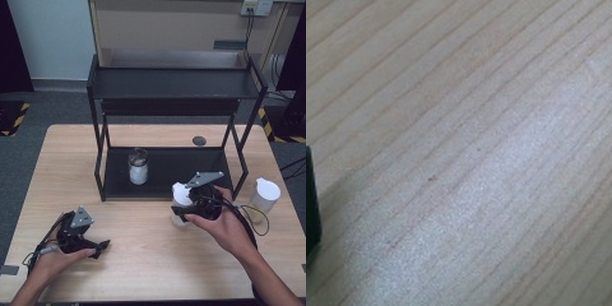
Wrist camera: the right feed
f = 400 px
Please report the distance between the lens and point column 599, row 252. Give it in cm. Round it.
13cm
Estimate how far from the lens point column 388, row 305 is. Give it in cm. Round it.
13cm
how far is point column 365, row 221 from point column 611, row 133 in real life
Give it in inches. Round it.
4in
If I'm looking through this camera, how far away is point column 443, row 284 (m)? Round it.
0.13m
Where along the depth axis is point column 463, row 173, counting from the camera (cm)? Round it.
15cm
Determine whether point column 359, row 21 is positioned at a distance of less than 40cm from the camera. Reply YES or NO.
YES
